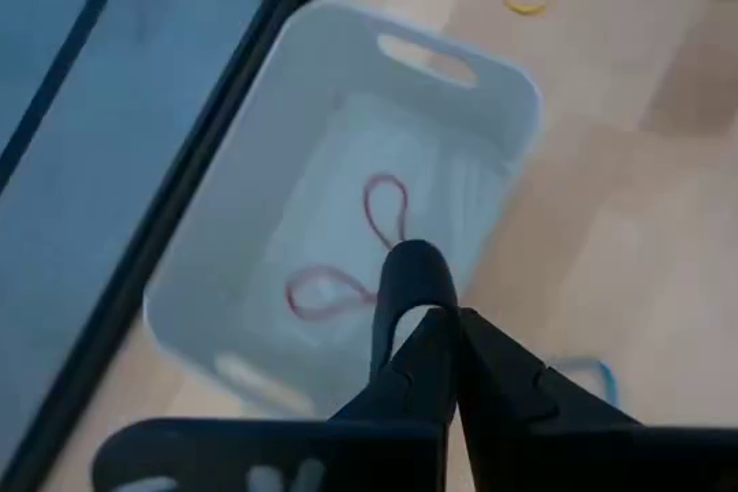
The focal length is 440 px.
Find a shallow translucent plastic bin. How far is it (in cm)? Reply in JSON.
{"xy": [375, 148], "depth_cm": 29.0}
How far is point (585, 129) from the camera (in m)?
0.271
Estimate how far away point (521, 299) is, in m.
0.264
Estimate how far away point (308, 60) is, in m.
0.246
